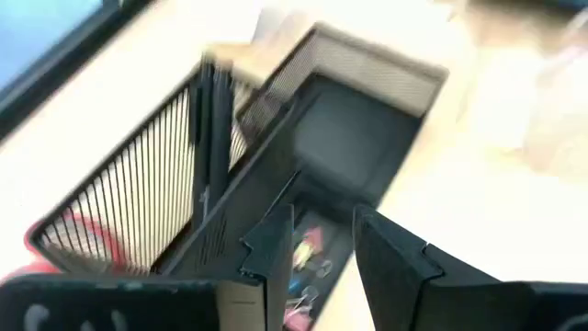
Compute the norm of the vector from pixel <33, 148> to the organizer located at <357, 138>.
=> 26.7 centimeters
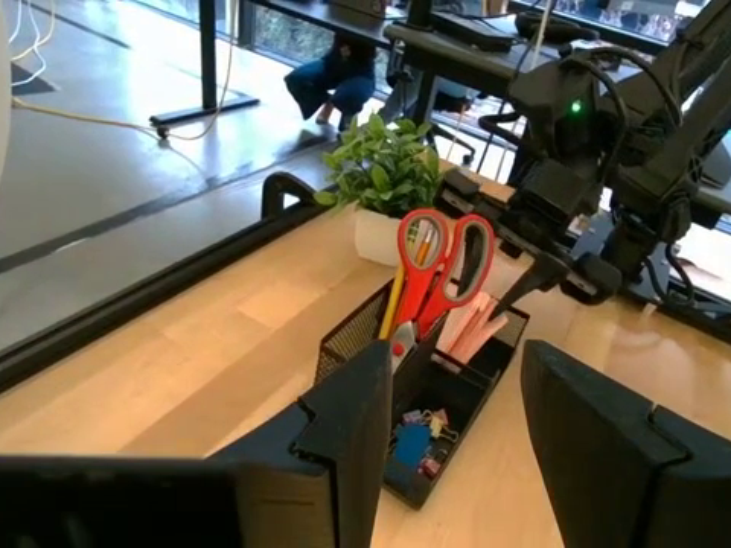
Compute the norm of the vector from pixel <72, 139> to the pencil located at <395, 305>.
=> 278.2 centimeters
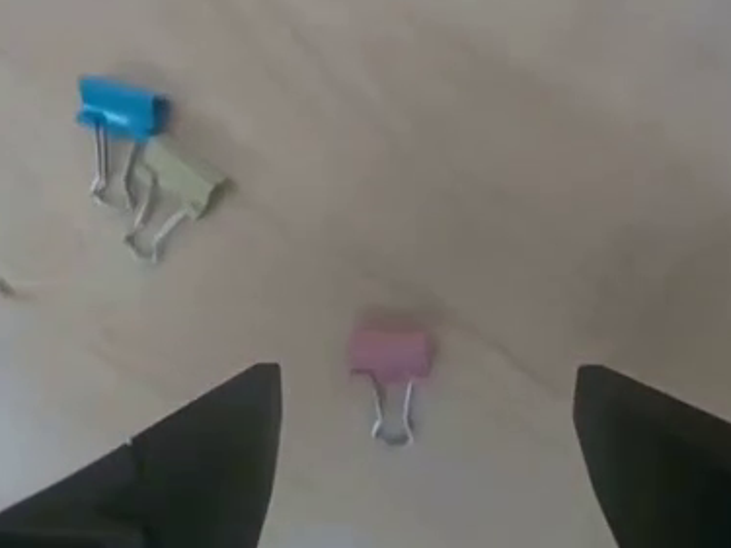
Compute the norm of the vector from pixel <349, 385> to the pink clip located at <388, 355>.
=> 1.1 centimeters
